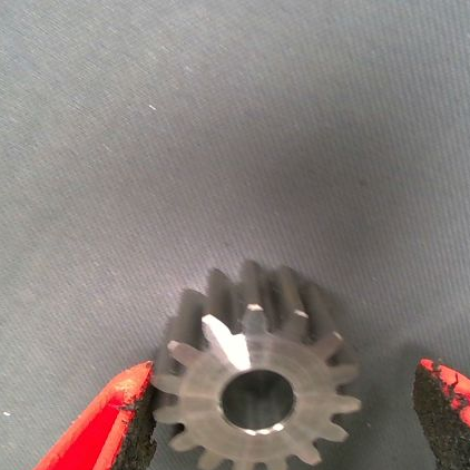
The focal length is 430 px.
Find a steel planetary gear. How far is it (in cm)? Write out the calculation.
Pixel: (260, 345)
Edges: (157, 420), (336, 332)
Span in pixels = sqrt((336 - 157)**2 + (420 - 332)**2) = 199 px
True span ~ 3.9 cm
Distance from the camera = focal length * true span / span in pixels = 430 * 3.9 / 199 = 8.4 cm
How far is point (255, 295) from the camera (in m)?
0.087
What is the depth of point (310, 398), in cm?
8.3
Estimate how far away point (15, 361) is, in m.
0.107
